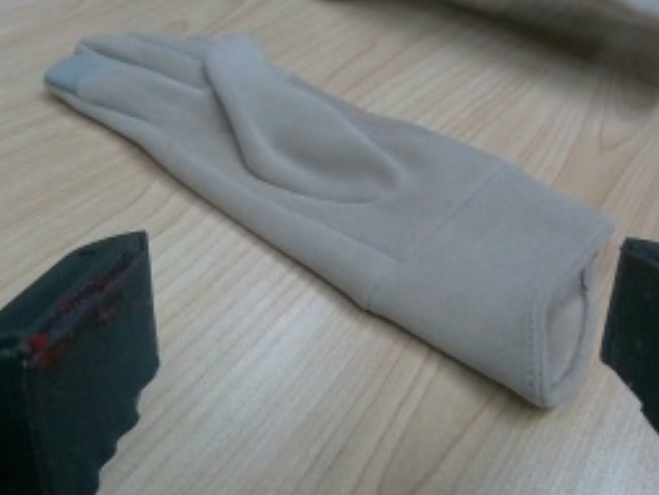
- depth from camera for the cuff at (506,298)
Tell me briefly.
- The camera is 167 mm from the cuff at (506,298).
- Point (368,61) and point (22,493): which one is nearer to the camera? Tell me briefly.
- Point (22,493) is closer.
- i need the depth for point (128,384)
Tell me briefly.
- About 80 mm.
- What is the depth value of point (589,287)? Tell me briefly.
- 177 mm, roughly.
- Is point (35,462) at less than 37 mm from the camera? True or false?
- False.
- What distance is there between the cuff at (506,298) and point (22,493)? Tell me briefly.
- Looks like 136 mm.
